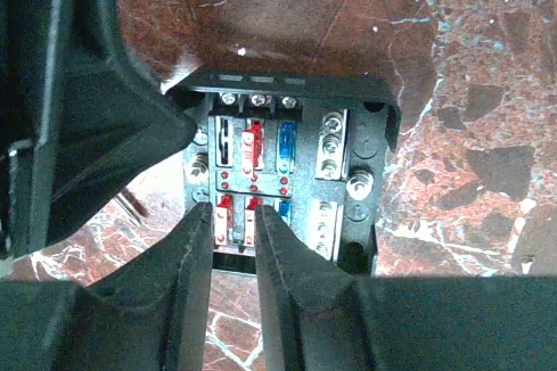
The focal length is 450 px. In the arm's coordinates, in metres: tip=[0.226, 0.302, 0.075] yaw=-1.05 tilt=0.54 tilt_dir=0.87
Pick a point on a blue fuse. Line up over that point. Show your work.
Blue fuse: at (285, 148)
Spot straight below the gripper: (242, 168)
Gap right in the image: about 0.017 m
Gap up in the image: about 0.010 m
Image right, in the arm's axes = (cos(yaw), sin(yaw)) = (cos(-1.05), sin(-1.05)) = (0.498, -0.867)
Image up, in the arm's axes = (-sin(yaw), cos(yaw)) = (0.867, 0.498)
Move = gap right * image right + gap up * image up = 0.017 * (0.498, -0.867) + 0.010 * (0.867, 0.498) = (0.017, -0.010) m
New position = tip + move = (0.226, 0.302) + (0.017, -0.010) = (0.243, 0.292) m
Length of the move = sqrt(0.017^2 + (-0.010)^2) = 0.01972 m
Already lined up (within 0.02 m)? 0.01972 < 0.02, so yes
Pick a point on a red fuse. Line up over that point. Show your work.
Red fuse: at (252, 137)
Spot straight below the gripper: (242, 168)
Gap right in the image: about 0.005 m
Gap up in the image: about 0.015 m
Image right, in the arm's axes = (cos(yaw), sin(yaw)) = (cos(-1.05), sin(-1.05)) = (0.498, -0.867)
Image up, in the arm's axes = (-sin(yaw), cos(yaw)) = (0.867, 0.498)
Move = gap right * image right + gap up * image up = 0.005 * (0.498, -0.867) + 0.015 * (0.867, 0.498) = (0.015, 0.003) m
New position = tip + move = (0.226, 0.302) + (0.015, 0.003) = (0.241, 0.305) m
Length of the move = sqrt(0.015^2 + 0.003^2) = 0.015 m
Already lined up (within 0.02 m)? 0.015 < 0.02, so yes
